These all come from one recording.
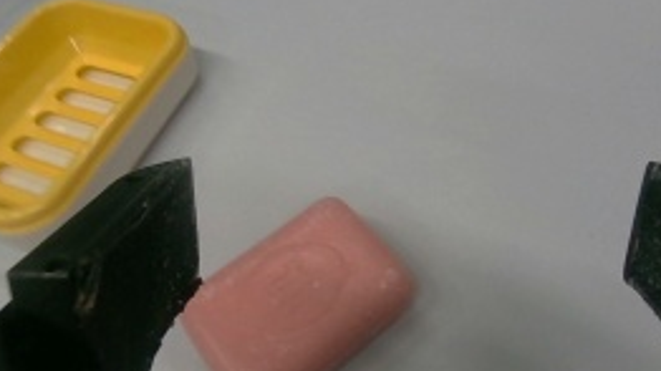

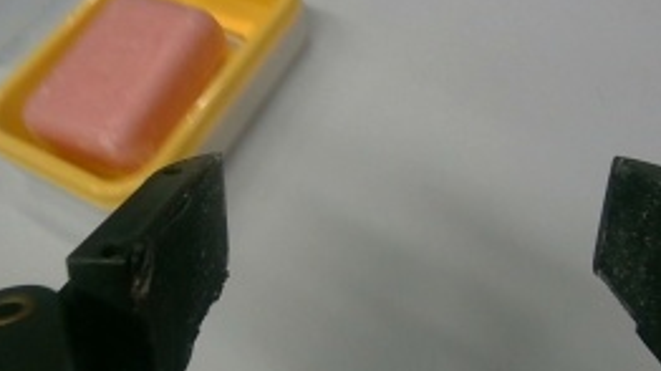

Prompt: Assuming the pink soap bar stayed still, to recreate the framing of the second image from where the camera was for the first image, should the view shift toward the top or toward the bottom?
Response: toward the bottom

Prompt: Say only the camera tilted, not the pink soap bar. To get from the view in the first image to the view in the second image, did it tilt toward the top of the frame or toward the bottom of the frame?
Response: toward the bottom of the frame

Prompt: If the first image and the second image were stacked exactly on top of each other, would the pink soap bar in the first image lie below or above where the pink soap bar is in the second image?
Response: below

